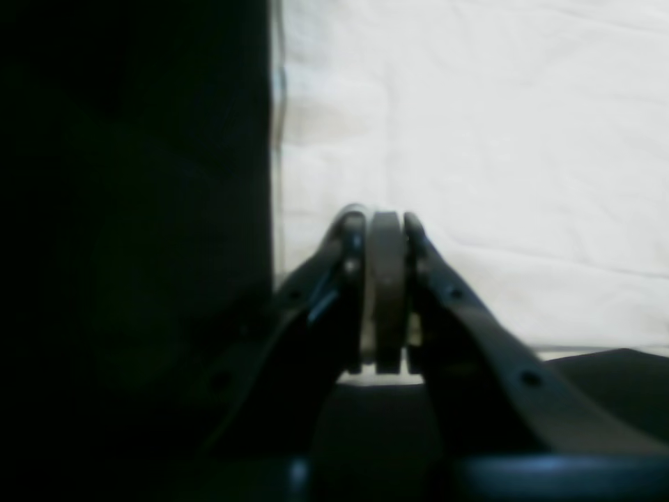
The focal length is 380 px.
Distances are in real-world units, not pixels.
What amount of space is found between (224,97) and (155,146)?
0.143 ft

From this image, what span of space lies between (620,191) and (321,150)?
0.694ft

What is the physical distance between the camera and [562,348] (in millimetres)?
216

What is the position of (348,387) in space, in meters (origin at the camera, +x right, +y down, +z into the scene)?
(0.007, 0.070, 0.194)

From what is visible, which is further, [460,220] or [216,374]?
[460,220]

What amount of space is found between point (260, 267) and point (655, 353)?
25.8cm

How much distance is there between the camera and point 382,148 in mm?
222

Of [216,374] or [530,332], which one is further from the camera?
[530,332]

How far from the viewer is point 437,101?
23.6 centimetres

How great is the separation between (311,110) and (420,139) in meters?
0.067

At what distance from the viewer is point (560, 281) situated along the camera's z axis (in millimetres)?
224

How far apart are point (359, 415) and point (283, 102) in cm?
17.4

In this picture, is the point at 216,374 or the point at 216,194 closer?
the point at 216,374

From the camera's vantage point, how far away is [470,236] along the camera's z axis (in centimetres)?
22.1

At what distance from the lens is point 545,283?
0.222 meters

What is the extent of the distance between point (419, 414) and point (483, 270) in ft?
0.294

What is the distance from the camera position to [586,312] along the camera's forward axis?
0.733 feet

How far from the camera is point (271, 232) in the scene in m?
0.201

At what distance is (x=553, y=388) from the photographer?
5.7 cm

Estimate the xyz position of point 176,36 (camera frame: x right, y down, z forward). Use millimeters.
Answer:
(-83, -114, 214)

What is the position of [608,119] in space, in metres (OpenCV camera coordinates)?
(0.200, -0.097, 0.255)
